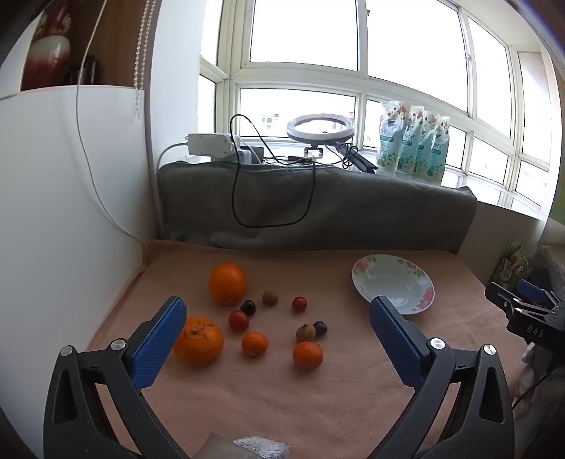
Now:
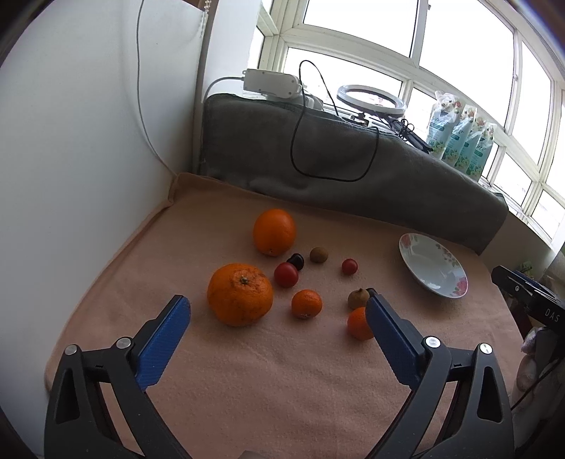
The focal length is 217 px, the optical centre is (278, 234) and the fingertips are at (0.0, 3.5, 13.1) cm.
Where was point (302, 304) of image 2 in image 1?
[248, 345]
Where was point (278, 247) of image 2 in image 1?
[229, 298]
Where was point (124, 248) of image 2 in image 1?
[111, 312]
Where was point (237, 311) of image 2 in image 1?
[192, 356]
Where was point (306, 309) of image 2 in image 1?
[252, 349]
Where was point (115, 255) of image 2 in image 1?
[103, 320]
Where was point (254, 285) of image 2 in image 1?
[203, 334]
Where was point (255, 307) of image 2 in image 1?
[205, 351]
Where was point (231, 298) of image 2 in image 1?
[185, 345]
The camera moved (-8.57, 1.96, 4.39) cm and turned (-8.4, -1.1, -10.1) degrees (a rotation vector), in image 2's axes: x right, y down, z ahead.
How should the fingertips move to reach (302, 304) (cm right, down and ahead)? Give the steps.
In image 1: (248, 345)
Lens distortion: too large to triangulate
Depth by eye ≈ 23.8 cm
Right of the camera ≈ 2.8 cm
Down from the camera ≈ 7.9 cm
Offset = (right, down, depth) - fingertips = (2.8, 7.9, 23.8) - (0.0, 3.5, 13.1) = (2.8, 4.4, 10.7) cm
Is that point where the fingertips would close? no
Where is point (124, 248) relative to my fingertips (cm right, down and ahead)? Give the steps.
In image 1: (111, 312)
Lens distortion: too large to triangulate
Depth by eye ≈ 26.4 cm
Right of the camera ≈ -22.8 cm
Down from the camera ≈ 2.0 cm
Offset = (right, down, depth) - fingertips = (-22.8, 2.0, 26.4) - (0.0, 3.5, 13.1) = (-22.8, -1.5, 13.3) cm
Is that point where the fingertips would close? no
